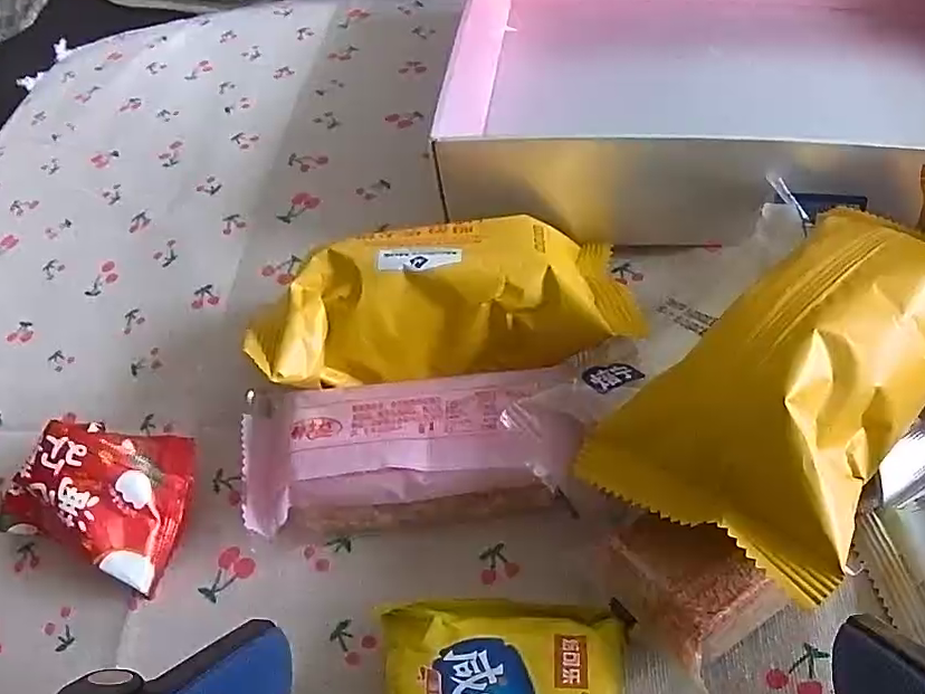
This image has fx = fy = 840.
- Determine whether the red packet at (113, 497) must move left or right to become horizontally centred in the image.
- right
- Along the camera's axes, how far is it from the yellow cracker packet at (492, 295) to the red packet at (113, 497) in each of left/right, up/down and forward/back? (in millimetres)
- 106 millimeters left, then 55 millimeters down, then 15 millimeters back
- Is the pink wafer pack at (423, 452) narrow enough for the jaws at an opening of 20 millimeters?
- no
- For the red packet at (113, 497) to end up at the pink wafer pack at (423, 452), does it shift right or left?
- right
- Up or down in the image: which way must the yellow cracker packet at (492, 295) move to reach the pink wafer pack at (423, 452)?
- down
